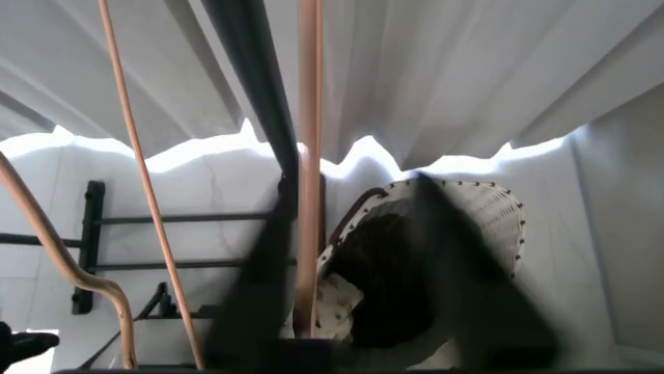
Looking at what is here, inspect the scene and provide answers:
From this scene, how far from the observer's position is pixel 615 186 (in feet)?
3.393

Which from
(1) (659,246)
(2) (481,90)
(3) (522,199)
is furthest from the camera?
(3) (522,199)

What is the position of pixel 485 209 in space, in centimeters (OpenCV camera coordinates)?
(34.5, 5.1, 73.9)

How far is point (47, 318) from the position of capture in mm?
1003

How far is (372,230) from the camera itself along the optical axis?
1030 mm

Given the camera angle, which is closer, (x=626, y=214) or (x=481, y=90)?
(x=481, y=90)

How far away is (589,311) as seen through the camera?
3.487ft

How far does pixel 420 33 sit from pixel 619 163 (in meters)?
0.904

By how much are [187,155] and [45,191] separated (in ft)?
1.555

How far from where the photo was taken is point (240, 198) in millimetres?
1095

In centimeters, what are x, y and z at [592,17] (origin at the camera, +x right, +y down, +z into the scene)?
(40.4, -25.9, 50.5)

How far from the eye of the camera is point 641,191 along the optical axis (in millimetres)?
953

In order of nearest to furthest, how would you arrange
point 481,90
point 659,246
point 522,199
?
point 481,90, point 659,246, point 522,199

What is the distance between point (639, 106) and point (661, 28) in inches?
17.93

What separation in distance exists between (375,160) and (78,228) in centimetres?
98.8

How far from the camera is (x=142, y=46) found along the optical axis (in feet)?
1.949

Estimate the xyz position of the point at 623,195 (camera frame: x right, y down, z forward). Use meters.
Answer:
(0.903, 0.029, 1.012)

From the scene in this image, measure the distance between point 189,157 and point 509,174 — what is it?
1.090 metres

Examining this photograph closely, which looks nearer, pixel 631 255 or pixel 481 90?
pixel 481 90

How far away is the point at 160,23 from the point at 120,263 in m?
0.810

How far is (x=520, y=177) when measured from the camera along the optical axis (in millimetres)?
1140

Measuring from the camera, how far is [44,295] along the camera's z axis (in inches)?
39.96
